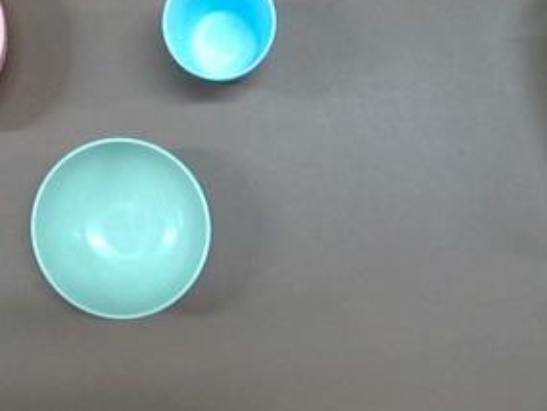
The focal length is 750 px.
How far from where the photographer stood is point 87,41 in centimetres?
60.4

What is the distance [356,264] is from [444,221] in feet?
0.26

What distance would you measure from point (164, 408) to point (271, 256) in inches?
6.17

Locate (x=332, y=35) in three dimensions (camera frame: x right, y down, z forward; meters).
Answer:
(0.046, -0.132, 0.606)

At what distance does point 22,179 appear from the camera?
606 mm

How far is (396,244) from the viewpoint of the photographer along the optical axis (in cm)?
60.9

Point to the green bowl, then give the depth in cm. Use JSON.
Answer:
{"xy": [121, 225], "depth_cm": 59.8}

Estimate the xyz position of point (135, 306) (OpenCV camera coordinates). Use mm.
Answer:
(-107, 78, 568)

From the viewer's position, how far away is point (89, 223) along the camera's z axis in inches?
23.34

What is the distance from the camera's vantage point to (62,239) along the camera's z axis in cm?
57.7

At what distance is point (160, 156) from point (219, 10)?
12.2 cm

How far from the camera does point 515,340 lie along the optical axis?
0.61m

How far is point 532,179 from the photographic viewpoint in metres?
0.61

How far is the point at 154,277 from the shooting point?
0.59m

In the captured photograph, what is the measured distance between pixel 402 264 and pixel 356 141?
0.11 meters
